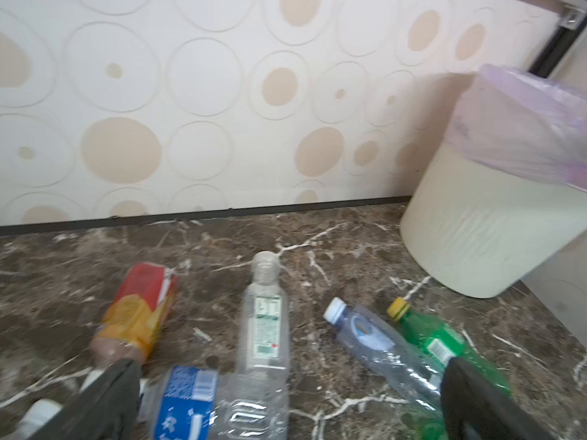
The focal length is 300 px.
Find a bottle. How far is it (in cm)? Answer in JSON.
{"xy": [369, 338], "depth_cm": 38.2}
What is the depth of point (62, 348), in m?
0.334
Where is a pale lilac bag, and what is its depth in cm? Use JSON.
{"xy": [541, 130], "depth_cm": 40.7}
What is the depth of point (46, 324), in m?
0.346
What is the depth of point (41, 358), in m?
0.324
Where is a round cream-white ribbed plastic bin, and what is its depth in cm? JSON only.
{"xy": [487, 223], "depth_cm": 45.9}
